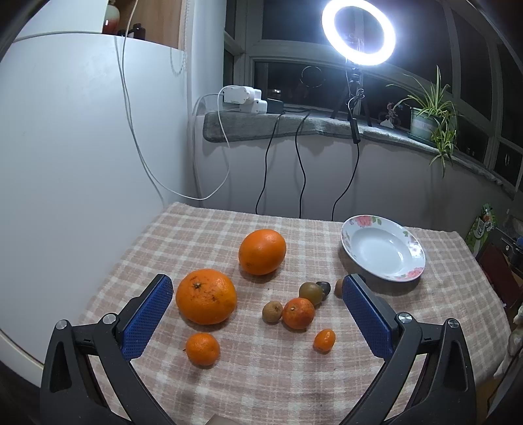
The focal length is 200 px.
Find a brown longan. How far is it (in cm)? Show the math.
Pixel: (272, 312)
Opposite edges: (261, 312), (282, 312)
Size in pixels = 282 - 261 = 21 px
Actual size ≈ 2.4 cm
Depth = focal length * actual size / size in pixels = 200 * 2.4 / 21 = 22.9 cm
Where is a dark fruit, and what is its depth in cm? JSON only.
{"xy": [324, 288], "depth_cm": 25.1}
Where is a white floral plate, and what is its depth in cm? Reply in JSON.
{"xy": [383, 248], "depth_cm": 32.9}
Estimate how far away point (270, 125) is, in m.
0.485
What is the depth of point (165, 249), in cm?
32.8
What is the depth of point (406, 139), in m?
0.437
